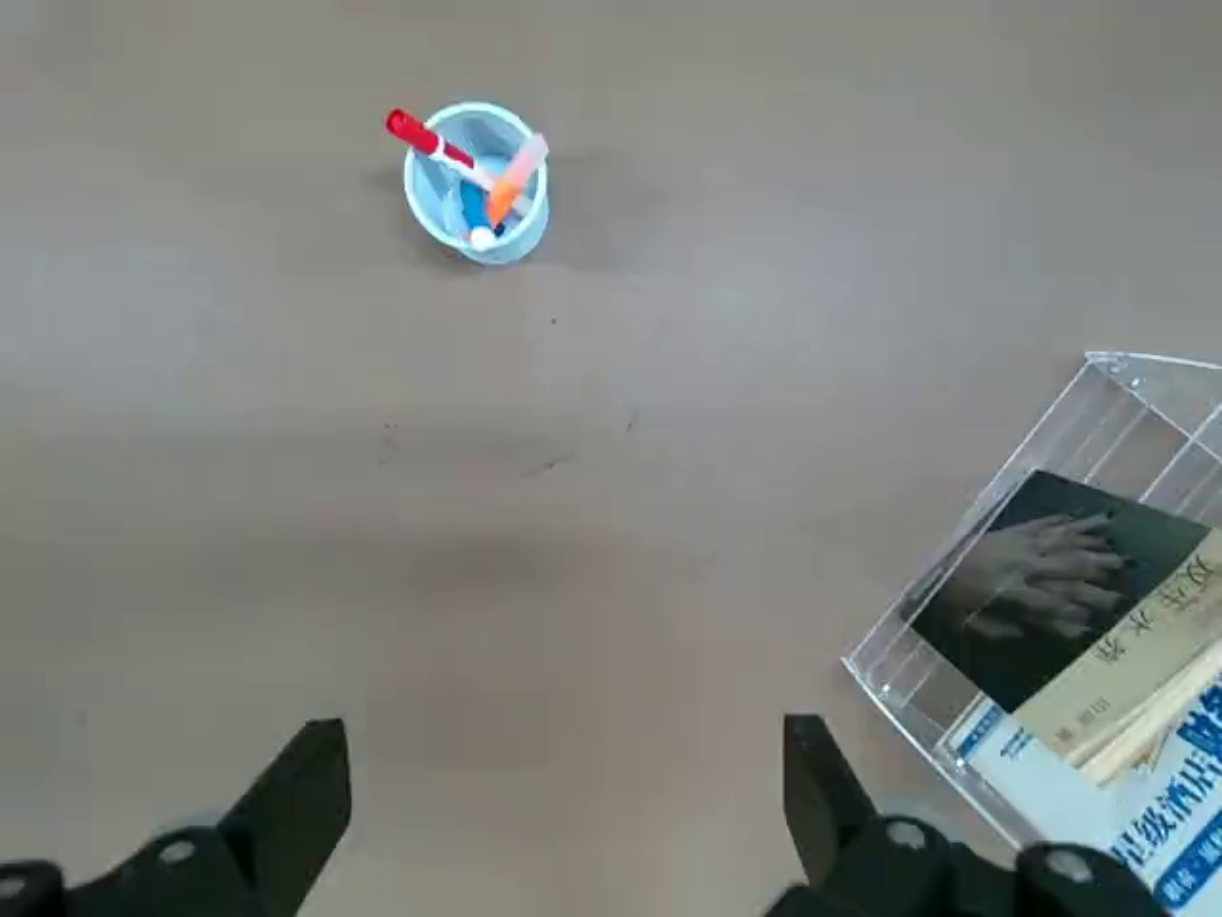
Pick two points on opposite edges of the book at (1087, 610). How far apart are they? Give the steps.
Actual span ≈ 16.2 cm
Opposite edges: (1004, 708), (1169, 514)
Apparent span = √((1169 - 1004)² + (708 - 514)²) = 255 px
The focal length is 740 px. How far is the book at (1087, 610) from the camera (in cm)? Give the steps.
Distance from the camera = focal length × actual span / apparent span = 740 × 16.2 / 255 = 47.0 cm
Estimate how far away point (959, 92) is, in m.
0.551
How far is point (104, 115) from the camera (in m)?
0.555
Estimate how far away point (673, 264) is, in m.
0.569
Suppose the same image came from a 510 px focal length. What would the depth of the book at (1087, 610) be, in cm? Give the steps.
Distance from the camera = focal length × actual span / apparent span = 510 × 16.2 / 255 = 32.4 cm
